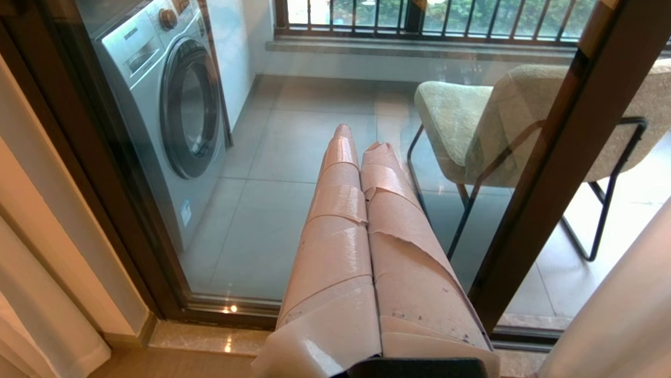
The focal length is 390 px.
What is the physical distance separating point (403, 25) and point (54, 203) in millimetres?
828

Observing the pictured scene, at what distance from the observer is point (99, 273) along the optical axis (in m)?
1.030

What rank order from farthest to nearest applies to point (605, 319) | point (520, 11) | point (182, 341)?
1. point (182, 341)
2. point (605, 319)
3. point (520, 11)

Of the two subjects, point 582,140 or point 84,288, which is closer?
point 582,140

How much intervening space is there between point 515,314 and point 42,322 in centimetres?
143.6

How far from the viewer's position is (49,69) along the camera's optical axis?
70.0cm

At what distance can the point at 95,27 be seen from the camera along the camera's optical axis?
0.704 m

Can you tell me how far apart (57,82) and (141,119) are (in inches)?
6.73

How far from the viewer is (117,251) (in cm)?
106.9

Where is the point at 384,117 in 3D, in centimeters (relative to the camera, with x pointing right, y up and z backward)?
(9.7, 14.3, -79.3)

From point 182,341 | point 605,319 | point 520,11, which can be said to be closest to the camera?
point 520,11

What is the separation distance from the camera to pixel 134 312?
122.5cm

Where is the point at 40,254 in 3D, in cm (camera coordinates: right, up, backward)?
(-73.7, -16.3, -95.1)

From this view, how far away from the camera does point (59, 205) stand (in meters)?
0.871

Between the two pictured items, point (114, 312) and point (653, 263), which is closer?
point (653, 263)

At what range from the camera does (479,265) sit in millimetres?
1091

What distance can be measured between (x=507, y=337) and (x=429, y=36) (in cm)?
104.5

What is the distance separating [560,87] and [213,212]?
33.28 inches

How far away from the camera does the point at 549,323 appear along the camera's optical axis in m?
1.313

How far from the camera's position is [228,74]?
0.765 m

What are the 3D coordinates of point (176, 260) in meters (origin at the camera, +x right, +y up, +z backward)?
(-0.491, -0.221, -1.198)

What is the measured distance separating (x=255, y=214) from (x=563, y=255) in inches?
47.57
